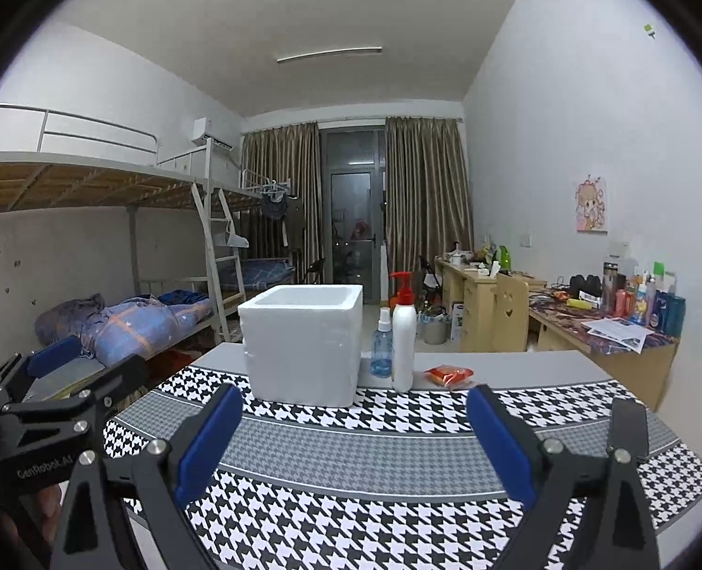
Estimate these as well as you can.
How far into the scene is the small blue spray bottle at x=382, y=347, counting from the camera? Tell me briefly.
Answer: It's about 0.50m away.
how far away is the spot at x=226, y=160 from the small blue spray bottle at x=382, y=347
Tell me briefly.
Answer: Roughly 4.11m in a straight line.
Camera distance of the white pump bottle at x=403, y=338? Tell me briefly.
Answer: 0.43m or so.
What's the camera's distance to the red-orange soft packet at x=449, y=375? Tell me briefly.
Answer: The depth is 0.45m.
